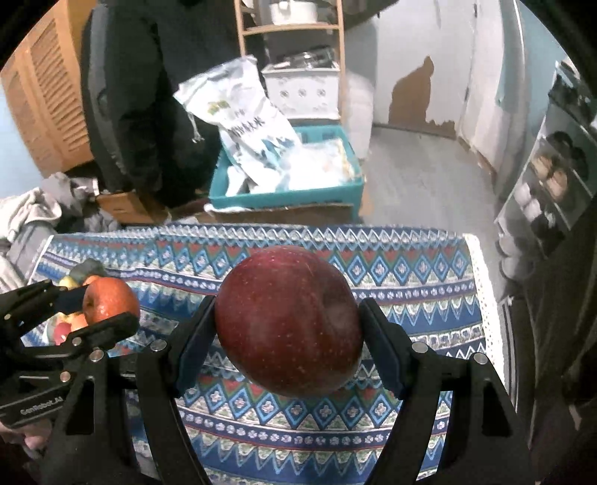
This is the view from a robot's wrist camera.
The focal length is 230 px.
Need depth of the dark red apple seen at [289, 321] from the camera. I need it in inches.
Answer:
3.1 inches
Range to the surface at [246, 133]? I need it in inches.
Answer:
19.1 inches
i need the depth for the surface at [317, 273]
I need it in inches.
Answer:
3.7 inches
